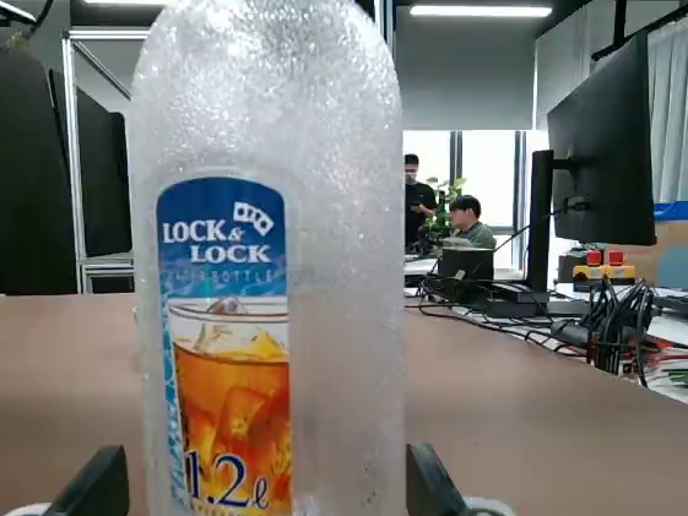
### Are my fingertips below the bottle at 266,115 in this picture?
yes

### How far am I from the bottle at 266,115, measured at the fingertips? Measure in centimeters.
10.4 cm

